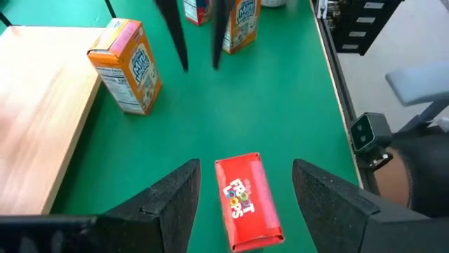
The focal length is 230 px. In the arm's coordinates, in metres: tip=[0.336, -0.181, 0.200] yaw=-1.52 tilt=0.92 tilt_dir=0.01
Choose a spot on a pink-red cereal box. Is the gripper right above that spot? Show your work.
Pink-red cereal box: at (245, 200)
Where the gripper would land: (234, 209)
Error right in the image ≈ 0.008 m
Error up in the image ≈ 0.007 m
Image right, in the arm's axes = (cos(yaw), sin(yaw)) = (cos(-1.52), sin(-1.52)) = (0.051, -0.999)
Image up, in the arm's axes = (-sin(yaw), cos(yaw)) = (0.999, 0.051)
Move = error right × image right + error up × image up = 0.008 × (0.051, -0.999) + 0.007 × (0.999, 0.051) = (0.007, -0.008) m
New position = tip + move = (0.336, -0.181) + (0.007, -0.008) = (0.343, -0.189) m
Distance to move = √(0.007² + (-0.008)²) = 0.011 m
Lined up (within 0.02 m)? 0.011 < 0.02, so yes
